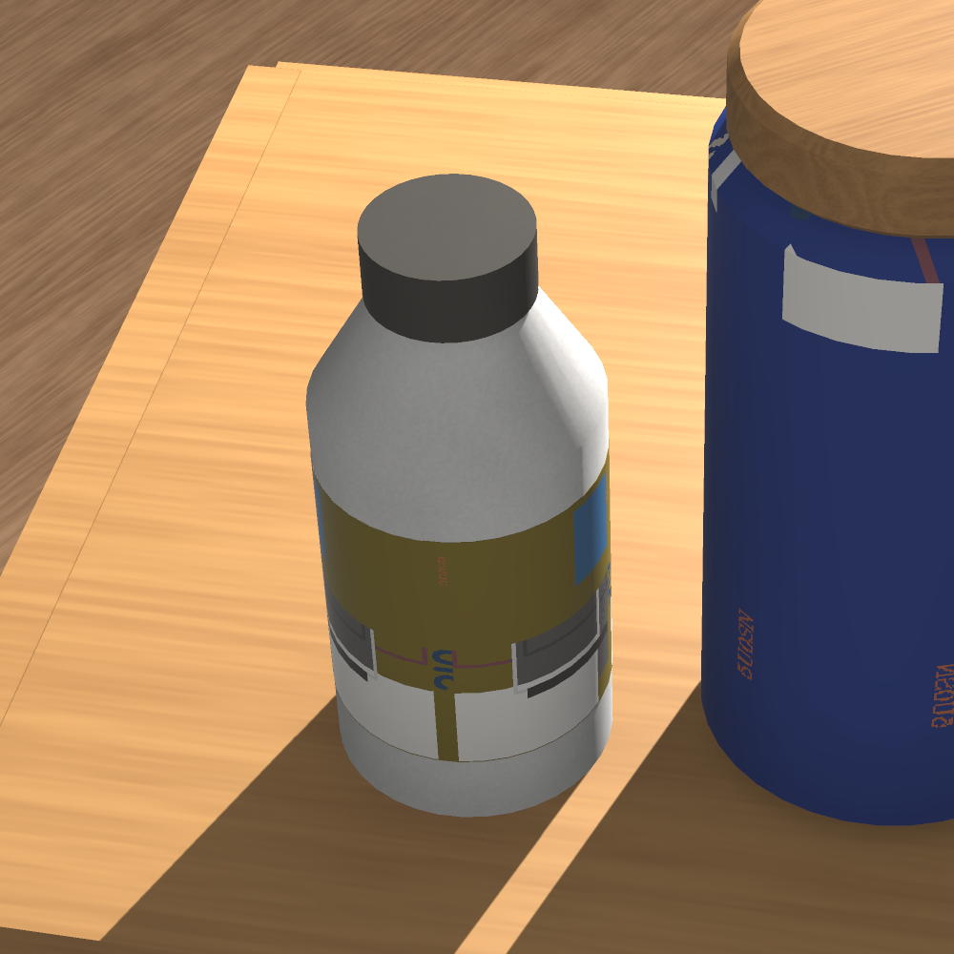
Going straight from the bottle at pixel column 464, row 509 to the point at column 728, row 370 covers 5.0 centimeters.
Measured from the camera, the point at column 642, row 856 is 53.0 centimeters away.
The camera is separated from the bottle at pixel column 464, row 509 by 48.8 centimeters.
From where the picture was taken, the point at column 551, row 157 is about 69.8 centimeters away.
The distance separating the point at column 642, row 856 and the point at column 551, row 157 is roughly 22.3 centimeters.
The point at column 74, row 817 has a depth from the camera of 54.3 centimeters.
The point at column 728, row 370 appears at a camera distance of 48.1 centimeters.
Of the point at column 220, row 280 and the point at column 761, row 386, the camera is farther from the point at column 220, row 280.
